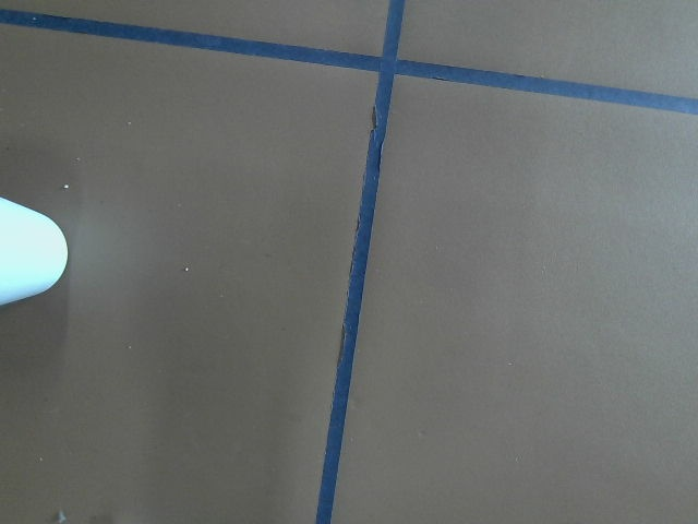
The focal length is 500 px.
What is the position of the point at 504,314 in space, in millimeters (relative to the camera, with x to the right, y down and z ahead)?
(104, 37, 340)

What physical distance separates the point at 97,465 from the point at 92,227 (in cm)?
16.2

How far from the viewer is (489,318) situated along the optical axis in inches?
13.40

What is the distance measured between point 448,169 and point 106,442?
298 millimetres

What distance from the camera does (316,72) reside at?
1.125 ft

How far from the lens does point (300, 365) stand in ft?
1.122

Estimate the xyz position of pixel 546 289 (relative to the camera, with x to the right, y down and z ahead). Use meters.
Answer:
(0.132, 0.020, 0.340)

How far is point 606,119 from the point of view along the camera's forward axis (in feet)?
1.116

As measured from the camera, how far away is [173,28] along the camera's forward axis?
0.345 meters

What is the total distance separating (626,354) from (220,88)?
32.8 centimetres

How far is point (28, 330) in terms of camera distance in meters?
0.345

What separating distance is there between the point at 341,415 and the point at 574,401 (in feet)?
0.514

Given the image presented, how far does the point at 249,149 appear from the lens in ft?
1.126

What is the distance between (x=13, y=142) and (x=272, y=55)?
188 mm

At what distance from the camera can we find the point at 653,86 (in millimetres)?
340

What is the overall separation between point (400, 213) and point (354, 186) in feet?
0.119

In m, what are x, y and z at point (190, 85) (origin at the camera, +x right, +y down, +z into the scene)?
(-0.109, -0.119, 0.344)

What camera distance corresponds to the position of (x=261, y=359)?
34.2cm
